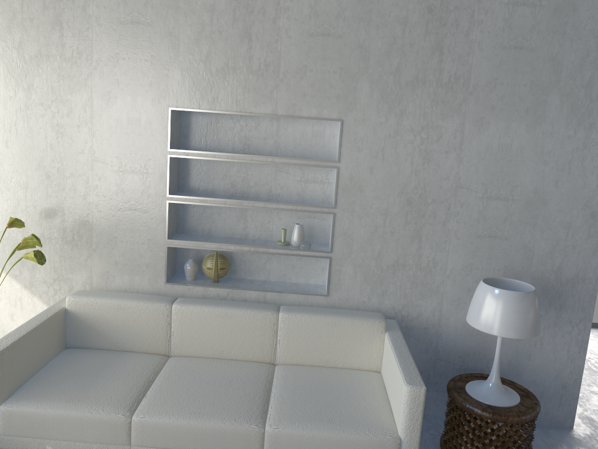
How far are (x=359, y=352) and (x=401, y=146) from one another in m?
1.12

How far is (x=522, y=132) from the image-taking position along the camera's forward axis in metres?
2.75

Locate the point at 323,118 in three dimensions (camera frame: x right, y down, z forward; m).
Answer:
(0.13, -0.57, 2.77)

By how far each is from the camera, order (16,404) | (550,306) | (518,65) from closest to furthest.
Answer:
(16,404), (518,65), (550,306)

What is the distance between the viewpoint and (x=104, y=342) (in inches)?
109

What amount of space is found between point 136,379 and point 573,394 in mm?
2434

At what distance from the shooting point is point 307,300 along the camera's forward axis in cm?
295

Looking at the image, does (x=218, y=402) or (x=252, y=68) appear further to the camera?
(x=252, y=68)

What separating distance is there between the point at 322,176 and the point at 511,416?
158 cm

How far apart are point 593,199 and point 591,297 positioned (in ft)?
1.81

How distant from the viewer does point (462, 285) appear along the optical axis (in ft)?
9.54

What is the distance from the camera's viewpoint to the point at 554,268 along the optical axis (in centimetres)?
288

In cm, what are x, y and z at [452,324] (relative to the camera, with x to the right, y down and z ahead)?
(88, 57, 295)

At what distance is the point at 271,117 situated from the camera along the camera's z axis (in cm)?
299

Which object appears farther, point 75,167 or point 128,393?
point 75,167

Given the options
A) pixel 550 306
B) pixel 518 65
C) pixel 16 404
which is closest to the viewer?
pixel 16 404

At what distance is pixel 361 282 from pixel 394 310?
249 mm

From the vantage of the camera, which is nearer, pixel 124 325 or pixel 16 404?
pixel 16 404

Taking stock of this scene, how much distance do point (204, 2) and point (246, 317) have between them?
1651 millimetres

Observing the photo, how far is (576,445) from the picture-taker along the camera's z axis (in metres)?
2.86

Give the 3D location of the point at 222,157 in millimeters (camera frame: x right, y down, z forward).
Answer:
(-415, -365, 2823)

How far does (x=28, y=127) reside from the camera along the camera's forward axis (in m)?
2.82

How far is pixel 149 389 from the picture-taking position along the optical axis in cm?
243
